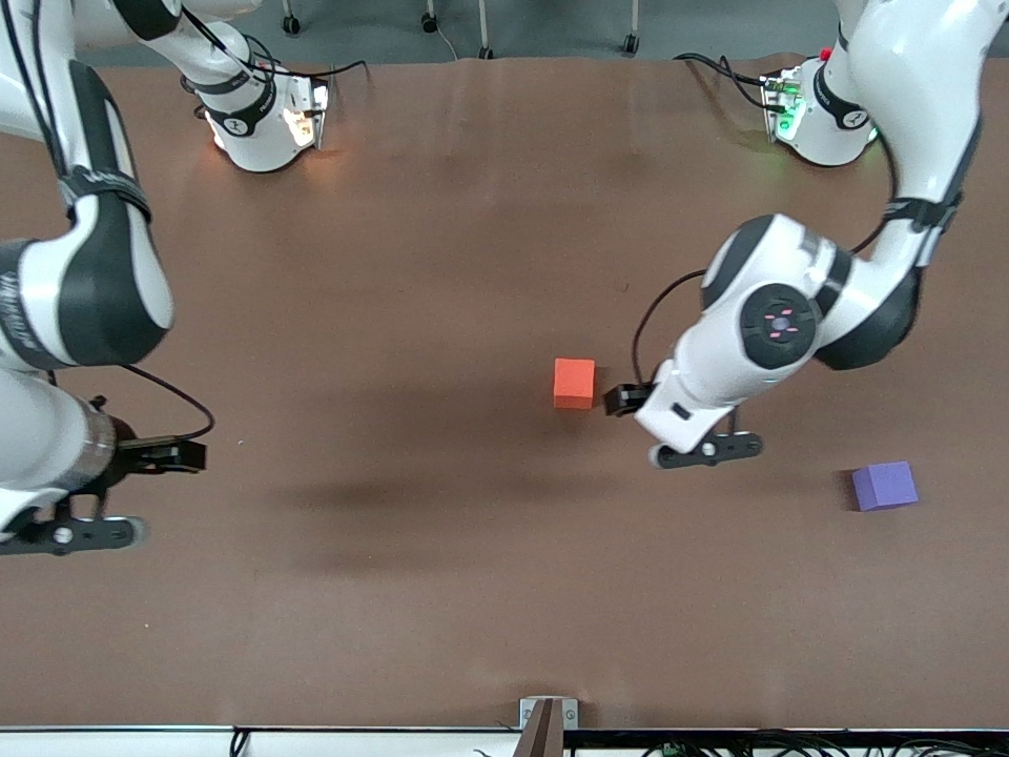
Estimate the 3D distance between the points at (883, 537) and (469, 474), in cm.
63.6
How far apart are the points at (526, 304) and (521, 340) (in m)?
0.066
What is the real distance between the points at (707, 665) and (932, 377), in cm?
59.1
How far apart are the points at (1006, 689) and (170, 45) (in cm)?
150.5
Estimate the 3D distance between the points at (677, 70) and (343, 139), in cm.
66.4
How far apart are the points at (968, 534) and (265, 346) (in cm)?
115.6
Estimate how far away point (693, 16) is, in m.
2.475
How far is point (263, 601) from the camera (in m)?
1.022
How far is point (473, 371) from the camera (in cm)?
114.7
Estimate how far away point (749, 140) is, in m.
1.310
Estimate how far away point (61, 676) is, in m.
0.991
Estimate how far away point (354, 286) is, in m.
1.210
